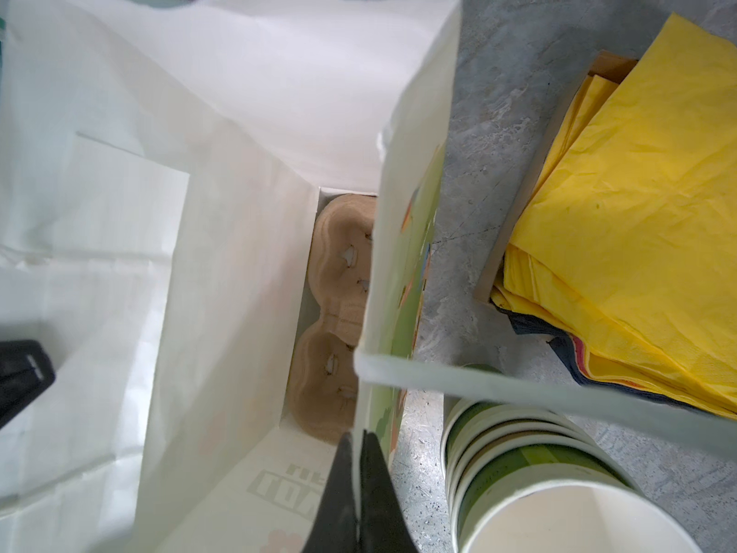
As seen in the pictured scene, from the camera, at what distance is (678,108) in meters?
0.246

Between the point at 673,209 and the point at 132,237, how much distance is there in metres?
0.360

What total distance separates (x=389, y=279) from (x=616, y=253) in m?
0.260

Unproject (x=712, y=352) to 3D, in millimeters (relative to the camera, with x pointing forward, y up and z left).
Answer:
(248, -53, -259)

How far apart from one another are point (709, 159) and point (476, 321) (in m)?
0.208

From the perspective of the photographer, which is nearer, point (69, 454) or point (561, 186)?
point (69, 454)

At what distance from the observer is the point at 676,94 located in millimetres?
246

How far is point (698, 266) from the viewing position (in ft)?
0.822

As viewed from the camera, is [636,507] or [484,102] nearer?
[636,507]

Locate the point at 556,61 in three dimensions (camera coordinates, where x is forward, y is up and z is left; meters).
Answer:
(0.309, 0.195, -0.181)

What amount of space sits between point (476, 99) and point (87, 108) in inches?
12.57

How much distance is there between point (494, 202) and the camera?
0.316m

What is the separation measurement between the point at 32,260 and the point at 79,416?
0.206ft

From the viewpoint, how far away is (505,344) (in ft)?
1.030

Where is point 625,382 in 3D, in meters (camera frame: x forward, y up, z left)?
(0.253, -0.077, -0.199)

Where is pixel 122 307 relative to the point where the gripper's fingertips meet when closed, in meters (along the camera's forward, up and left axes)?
(0.029, 0.038, 0.099)

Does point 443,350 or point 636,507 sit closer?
point 636,507

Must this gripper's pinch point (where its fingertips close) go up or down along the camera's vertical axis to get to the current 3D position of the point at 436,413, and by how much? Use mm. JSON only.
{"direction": "down", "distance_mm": 80}

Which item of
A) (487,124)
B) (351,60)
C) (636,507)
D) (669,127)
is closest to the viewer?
(351,60)

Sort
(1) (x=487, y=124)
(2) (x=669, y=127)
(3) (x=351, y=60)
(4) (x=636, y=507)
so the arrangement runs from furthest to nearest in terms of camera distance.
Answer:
(1) (x=487, y=124) > (2) (x=669, y=127) > (4) (x=636, y=507) > (3) (x=351, y=60)

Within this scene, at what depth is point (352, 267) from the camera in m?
0.295

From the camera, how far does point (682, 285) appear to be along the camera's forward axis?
0.829 ft

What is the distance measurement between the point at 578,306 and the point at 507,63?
0.229 m

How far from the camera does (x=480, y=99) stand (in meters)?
0.316

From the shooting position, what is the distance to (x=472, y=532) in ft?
0.406

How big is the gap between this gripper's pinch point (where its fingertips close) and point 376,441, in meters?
0.011

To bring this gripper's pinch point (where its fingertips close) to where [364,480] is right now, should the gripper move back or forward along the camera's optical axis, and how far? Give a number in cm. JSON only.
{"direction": "back", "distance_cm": 2.2}
